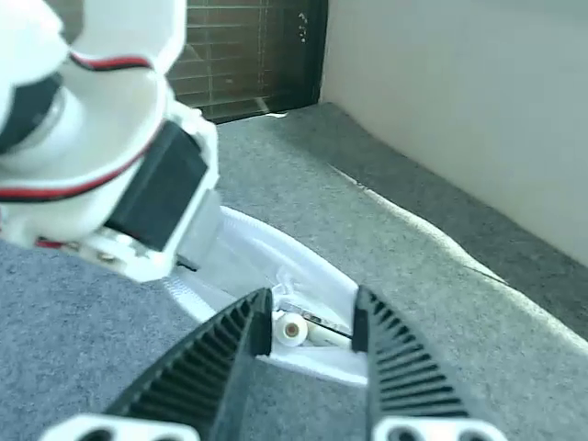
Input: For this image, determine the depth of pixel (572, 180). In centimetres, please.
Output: about 41.4 centimetres
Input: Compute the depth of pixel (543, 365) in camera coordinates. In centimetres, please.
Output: about 33.0 centimetres
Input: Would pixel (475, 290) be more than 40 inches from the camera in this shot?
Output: no
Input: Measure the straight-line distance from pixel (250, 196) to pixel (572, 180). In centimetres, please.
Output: about 34.1 centimetres
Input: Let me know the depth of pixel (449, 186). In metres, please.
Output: about 0.528 metres
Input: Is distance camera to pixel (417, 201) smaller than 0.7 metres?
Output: yes
